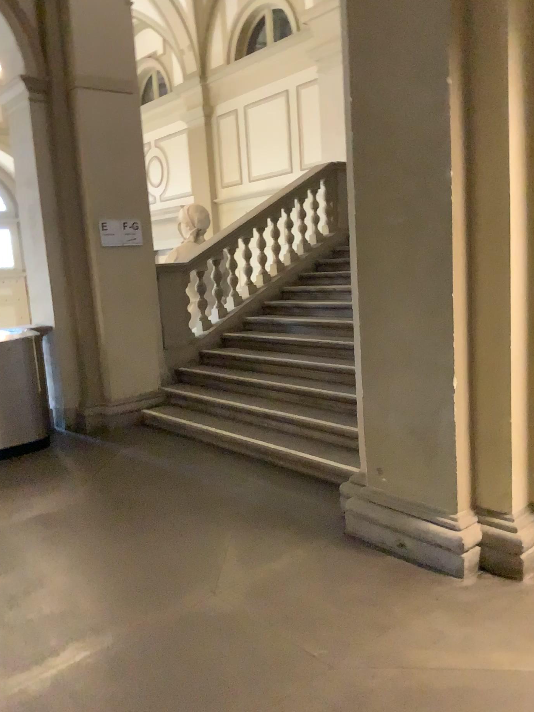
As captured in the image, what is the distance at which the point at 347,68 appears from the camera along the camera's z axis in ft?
9.70

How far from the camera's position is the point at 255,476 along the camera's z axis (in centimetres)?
428

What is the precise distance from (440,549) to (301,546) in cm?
71

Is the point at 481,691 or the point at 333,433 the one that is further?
the point at 333,433

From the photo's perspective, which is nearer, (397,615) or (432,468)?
(397,615)

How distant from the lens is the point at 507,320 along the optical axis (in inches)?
107

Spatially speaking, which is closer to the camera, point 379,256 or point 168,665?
point 168,665

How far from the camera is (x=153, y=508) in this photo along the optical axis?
151 inches

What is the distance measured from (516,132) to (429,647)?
2.08 metres

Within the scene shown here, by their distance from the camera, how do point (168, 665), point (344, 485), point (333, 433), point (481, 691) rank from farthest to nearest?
point (333, 433), point (344, 485), point (168, 665), point (481, 691)

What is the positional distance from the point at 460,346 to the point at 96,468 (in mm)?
3039

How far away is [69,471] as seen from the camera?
465 cm

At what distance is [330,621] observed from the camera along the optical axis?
249cm

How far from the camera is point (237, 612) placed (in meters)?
2.60

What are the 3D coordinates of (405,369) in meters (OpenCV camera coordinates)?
(0.67, 0.07, 2.98)

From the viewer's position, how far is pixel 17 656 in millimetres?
2426

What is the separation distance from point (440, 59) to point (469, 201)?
0.61 metres

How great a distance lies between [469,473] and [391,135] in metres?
1.59

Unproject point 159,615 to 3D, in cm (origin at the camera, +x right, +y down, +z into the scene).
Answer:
(-45, 110, 262)

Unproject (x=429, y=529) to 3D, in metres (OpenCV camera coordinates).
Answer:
(0.76, 0.81, 2.91)

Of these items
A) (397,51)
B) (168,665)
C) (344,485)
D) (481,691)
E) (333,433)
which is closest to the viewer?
(481,691)

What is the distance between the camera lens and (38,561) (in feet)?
10.6

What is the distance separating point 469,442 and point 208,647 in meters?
1.43
